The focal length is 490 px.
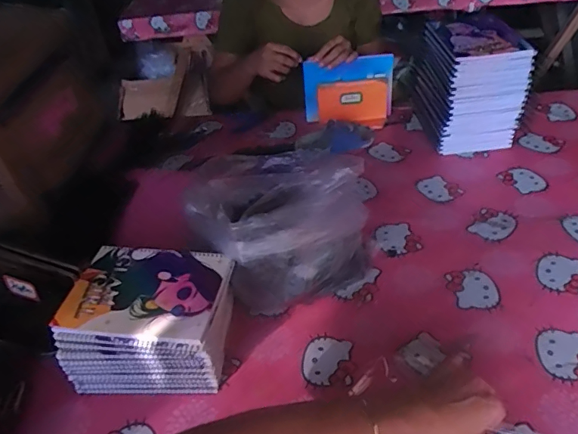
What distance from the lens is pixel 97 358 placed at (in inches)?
24.36

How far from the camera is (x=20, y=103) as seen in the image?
0.821m

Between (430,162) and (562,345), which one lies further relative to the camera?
(430,162)

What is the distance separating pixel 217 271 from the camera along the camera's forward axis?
667mm

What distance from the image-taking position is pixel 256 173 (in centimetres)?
88.9

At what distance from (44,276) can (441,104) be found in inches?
31.86

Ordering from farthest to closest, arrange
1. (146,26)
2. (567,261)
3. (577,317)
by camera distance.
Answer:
1. (146,26)
2. (567,261)
3. (577,317)

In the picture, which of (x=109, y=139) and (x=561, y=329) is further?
(x=109, y=139)

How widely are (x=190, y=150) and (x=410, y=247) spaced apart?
23.00 inches

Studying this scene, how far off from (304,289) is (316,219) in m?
0.116

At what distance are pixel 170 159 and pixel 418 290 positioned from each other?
0.653m

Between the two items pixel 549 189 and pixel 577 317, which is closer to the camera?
pixel 577 317

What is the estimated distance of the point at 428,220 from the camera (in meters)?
0.898

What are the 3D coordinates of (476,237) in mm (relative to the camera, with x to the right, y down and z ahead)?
(328, 35, 850)

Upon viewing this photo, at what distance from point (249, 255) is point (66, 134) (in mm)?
564

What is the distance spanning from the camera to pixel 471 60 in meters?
0.940

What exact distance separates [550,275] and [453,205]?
22.0 cm

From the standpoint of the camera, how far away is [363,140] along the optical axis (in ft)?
3.573

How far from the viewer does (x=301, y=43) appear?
1410 mm

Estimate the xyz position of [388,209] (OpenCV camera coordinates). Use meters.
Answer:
(0.189, -0.014, 0.920)

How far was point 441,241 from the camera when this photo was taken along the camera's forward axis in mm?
849

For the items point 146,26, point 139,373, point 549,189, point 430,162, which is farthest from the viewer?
point 146,26

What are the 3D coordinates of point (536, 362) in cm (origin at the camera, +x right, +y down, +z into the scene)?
(33.2, 19.5, 65.0)
